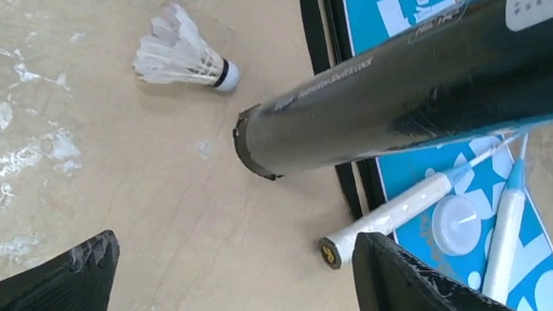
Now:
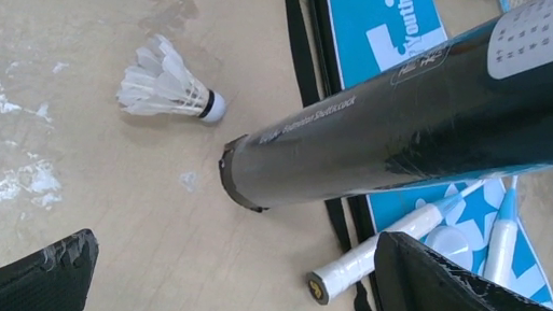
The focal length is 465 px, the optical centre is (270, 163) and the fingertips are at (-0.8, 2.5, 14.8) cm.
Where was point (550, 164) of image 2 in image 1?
out of view
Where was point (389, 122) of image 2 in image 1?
[406, 80]
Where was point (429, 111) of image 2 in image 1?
[446, 66]
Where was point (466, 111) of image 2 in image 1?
[483, 64]
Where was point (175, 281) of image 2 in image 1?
[192, 246]
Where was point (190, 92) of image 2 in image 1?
[205, 60]
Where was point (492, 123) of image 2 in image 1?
[508, 75]
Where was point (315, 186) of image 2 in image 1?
[328, 150]
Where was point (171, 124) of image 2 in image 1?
[187, 93]
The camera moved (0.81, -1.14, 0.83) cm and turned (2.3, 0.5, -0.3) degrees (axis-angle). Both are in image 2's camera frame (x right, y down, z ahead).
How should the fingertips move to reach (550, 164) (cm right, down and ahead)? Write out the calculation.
In image 1: out of view, so can't triangulate
Depth ≈ 17.1 cm
Right of the camera = (x − centre x) × depth ÷ focal length = (550 − 270) × 17.1 ÷ 465 = 10.3 cm
Down from the camera = (y − centre y) × depth ÷ focal length = (164 − 163) × 17.1 ÷ 465 = 0.0 cm
Offset = (right, down, depth) − fingertips = (10.3, 0.0, 17.1) − (-0.8, 2.5, 14.8) = (11.1, -2.5, 2.3) cm
Between the fingers? no
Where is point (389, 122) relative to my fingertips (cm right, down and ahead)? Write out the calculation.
In image 1: (406, 80)
Lens distortion: small
With the camera's turn undone = (406, 80) rotated by (-2.3, -0.5, 0.3) degrees = (401, 100)
Parallax in y = 100 − 122 = -22 px
Pixels from centre = 100 − 163 = -63 px
Depth = (focal length × move down − pixels from centre × move ahead) ÷ parallax = (465 × (-1.14) − (-63) × 0.83) ÷ (-22) = (-530.1 − (-52.29)) ÷ (-22) = -477.81 ÷ (-22) = 21.7 cm
Right of the camera = (x − centre x) × depth ÷ focal length = (389 − 270) × 21.7 ÷ 465 = 5.6 cm
Down from the camera = (y − centre y) × depth ÷ focal length = (122 − 163) × 21.7 ÷ 465 = -1.9 cm
Offset = (right, down, depth) − fingertips = (5.6, -1.9, 21.7) − (-0.8, 2.5, 14.8) = (6.4, -4.4, 6.9) cm
Between the fingers? no
